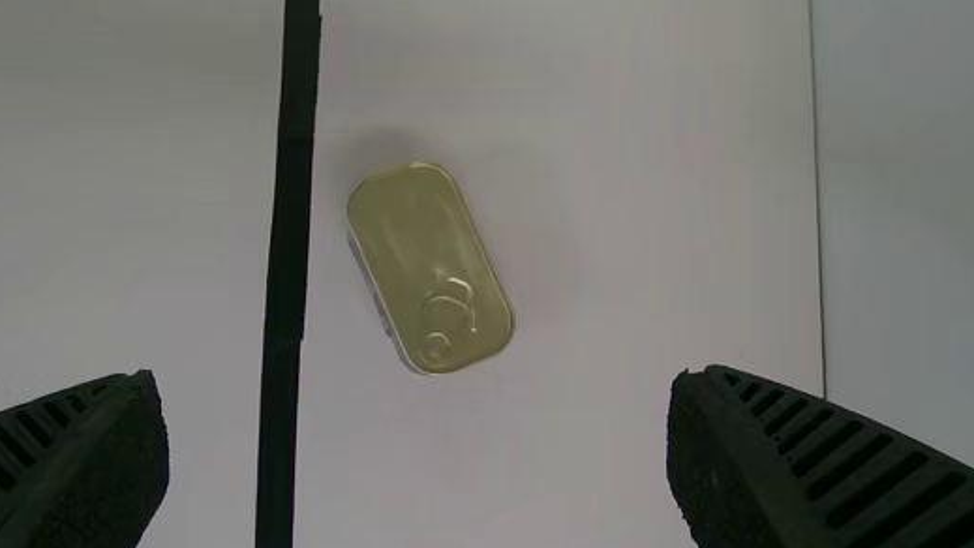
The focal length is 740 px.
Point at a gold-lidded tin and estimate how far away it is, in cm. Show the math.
Pixel: (417, 244)
Edge pixels: (384, 170), (468, 365)
Size in the image = √((468 - 384)² + (365 - 170)²) = 212 px
Physical size ≈ 9.9 cm
Depth = focal length · physical size / size in the image = 740 · 9.9 / 212 = 34.6 cm
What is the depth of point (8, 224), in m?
0.355
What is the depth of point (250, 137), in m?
0.384
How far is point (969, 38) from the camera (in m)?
0.351
